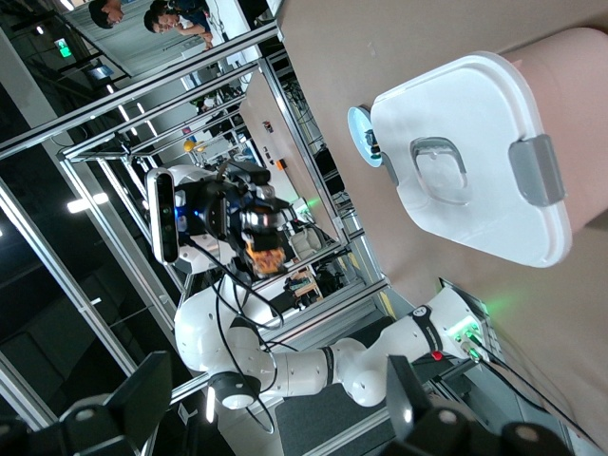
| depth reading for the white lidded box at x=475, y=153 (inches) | 15.7 |
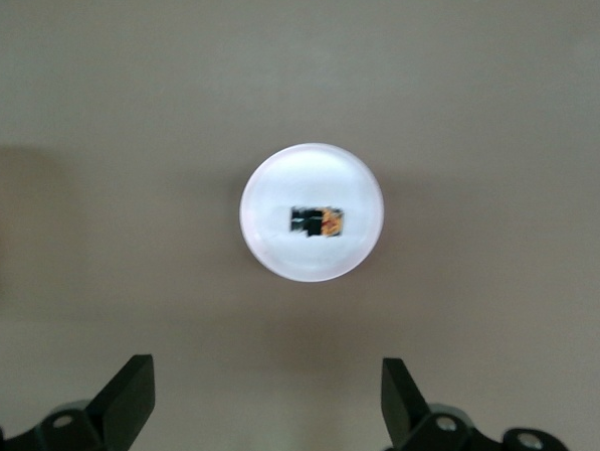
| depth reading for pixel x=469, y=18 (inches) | 18.1 |
